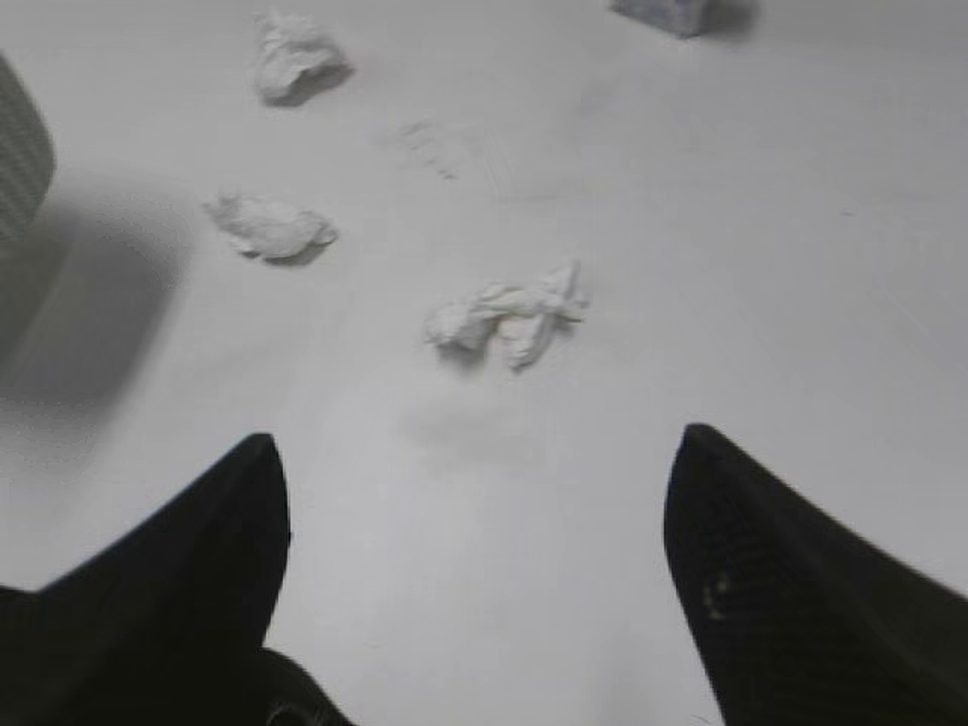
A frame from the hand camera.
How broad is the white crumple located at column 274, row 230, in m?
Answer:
~0.030 meters
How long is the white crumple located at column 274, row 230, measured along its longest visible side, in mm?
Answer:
~69 millimeters
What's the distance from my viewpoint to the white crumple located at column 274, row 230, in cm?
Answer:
~39.8 centimeters
